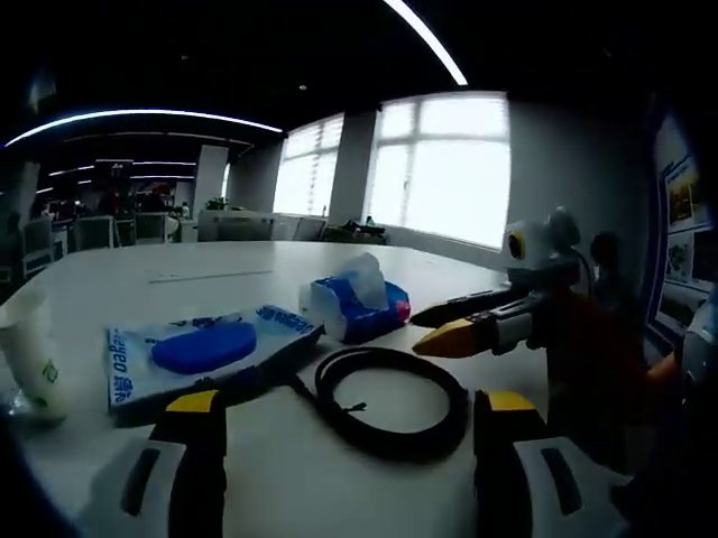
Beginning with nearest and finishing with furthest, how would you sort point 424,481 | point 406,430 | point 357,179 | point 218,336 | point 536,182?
point 424,481
point 406,430
point 218,336
point 536,182
point 357,179

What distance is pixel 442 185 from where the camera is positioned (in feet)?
7.402

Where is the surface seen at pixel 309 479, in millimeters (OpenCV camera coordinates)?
(-27, 112, 101)

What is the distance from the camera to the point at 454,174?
2134 millimetres

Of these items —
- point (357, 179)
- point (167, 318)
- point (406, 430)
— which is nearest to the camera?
point (406, 430)

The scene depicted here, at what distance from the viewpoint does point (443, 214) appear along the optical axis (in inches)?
90.02

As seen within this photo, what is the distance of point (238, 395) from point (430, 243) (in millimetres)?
2419

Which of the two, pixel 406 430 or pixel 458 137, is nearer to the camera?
pixel 406 430

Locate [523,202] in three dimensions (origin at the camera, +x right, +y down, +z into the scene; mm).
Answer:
(1475, -723, 1624)

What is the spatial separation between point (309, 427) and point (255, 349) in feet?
0.300

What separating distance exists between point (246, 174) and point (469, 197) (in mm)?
5153

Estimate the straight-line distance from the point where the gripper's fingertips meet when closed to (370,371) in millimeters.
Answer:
107

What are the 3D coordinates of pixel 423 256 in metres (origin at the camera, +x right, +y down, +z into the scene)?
(0.427, -0.178, 1.461)

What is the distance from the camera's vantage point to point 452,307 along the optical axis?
222 mm

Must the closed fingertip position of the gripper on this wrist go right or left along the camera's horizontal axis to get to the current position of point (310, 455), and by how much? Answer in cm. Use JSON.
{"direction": "left", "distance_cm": 2.6}

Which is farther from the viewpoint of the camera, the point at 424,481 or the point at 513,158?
the point at 513,158

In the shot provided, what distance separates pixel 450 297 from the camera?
1.792 ft

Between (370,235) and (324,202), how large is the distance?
131.0 centimetres

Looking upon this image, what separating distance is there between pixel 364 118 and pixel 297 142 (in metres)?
1.772

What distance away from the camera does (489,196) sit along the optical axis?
1.902 metres

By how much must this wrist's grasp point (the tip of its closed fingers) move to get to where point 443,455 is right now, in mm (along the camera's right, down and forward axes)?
(63, 68, 0)

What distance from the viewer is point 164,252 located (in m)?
0.604

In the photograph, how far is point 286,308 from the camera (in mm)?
346

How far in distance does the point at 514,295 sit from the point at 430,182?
250.5cm

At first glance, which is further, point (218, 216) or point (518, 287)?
point (218, 216)

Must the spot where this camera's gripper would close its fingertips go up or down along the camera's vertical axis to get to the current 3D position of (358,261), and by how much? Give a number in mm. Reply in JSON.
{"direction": "up", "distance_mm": 79}

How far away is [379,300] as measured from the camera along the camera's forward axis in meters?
0.312
